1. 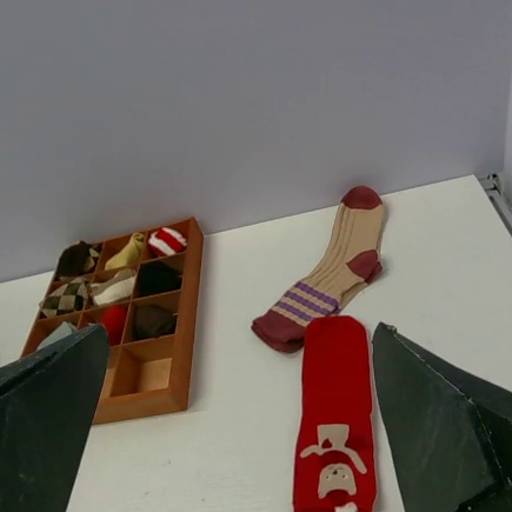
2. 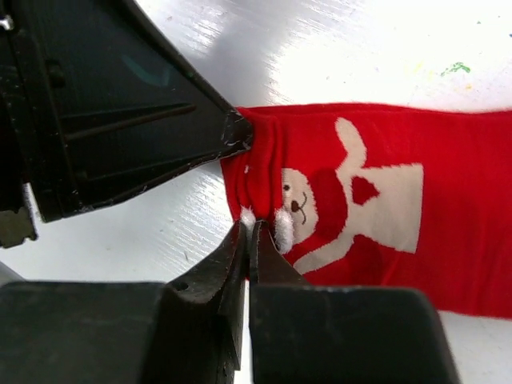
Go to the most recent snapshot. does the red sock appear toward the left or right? Right.
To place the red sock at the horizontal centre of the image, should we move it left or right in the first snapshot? Left.
